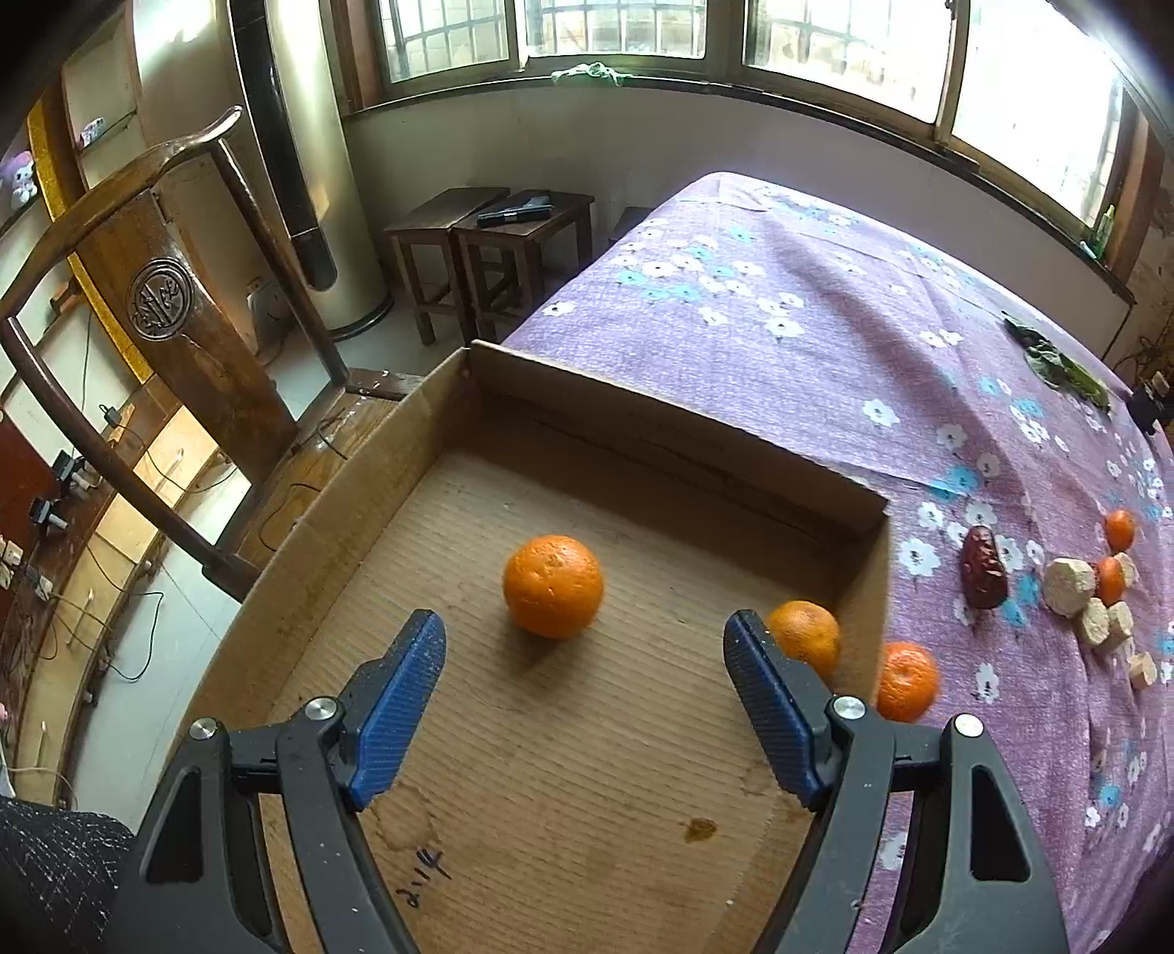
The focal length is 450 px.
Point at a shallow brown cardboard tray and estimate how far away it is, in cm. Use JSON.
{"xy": [660, 410], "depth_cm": 18.0}
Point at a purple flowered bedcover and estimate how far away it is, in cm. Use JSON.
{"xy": [771, 309], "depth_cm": 29.5}
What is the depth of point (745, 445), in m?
0.17
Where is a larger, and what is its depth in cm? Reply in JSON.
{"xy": [552, 585], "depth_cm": 14.5}
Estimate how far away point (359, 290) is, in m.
1.46
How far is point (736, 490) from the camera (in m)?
0.19
